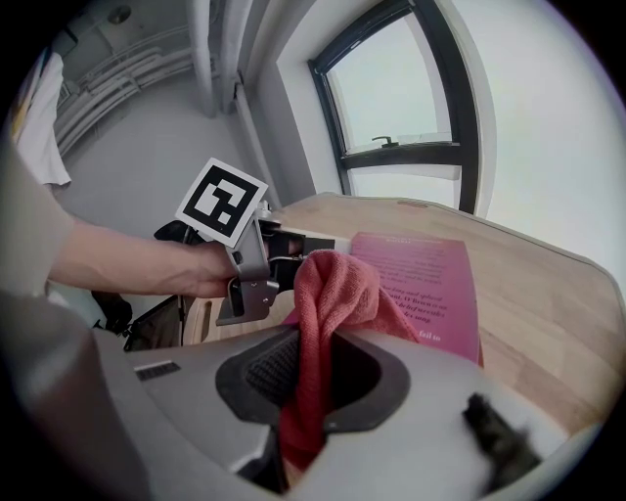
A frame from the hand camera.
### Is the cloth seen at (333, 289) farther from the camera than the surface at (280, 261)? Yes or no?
No.

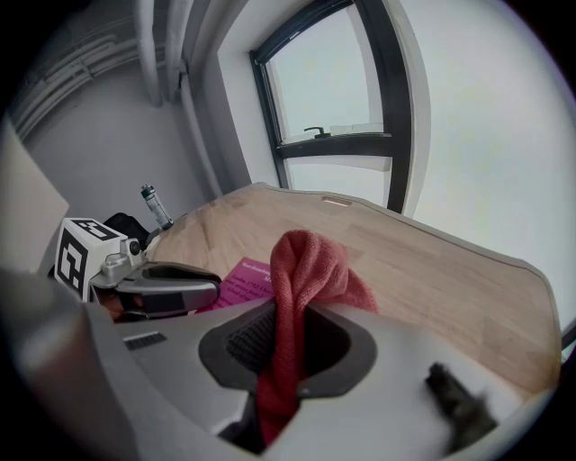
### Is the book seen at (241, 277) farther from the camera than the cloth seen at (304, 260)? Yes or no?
Yes.

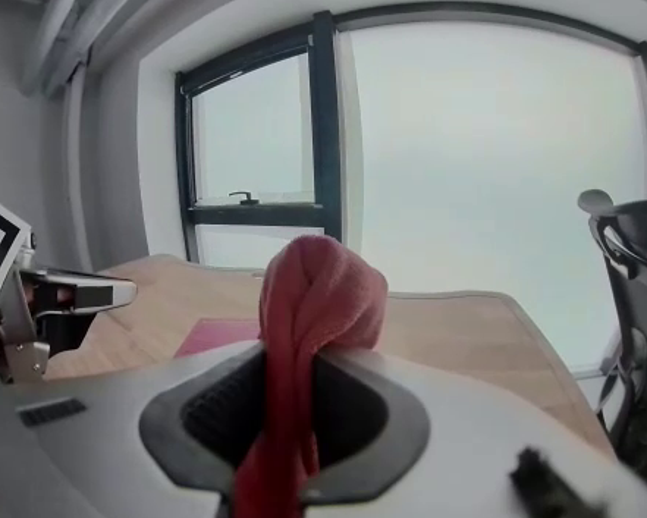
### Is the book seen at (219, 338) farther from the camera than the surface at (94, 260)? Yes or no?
No.

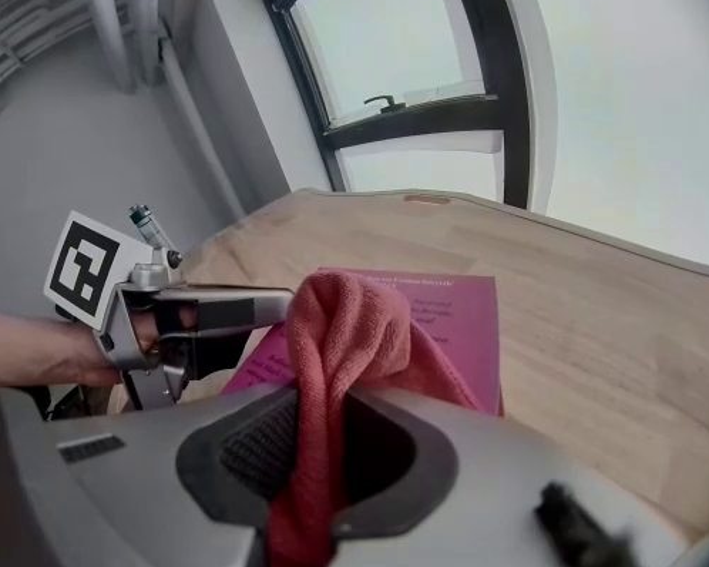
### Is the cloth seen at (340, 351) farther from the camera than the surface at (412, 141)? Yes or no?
No.

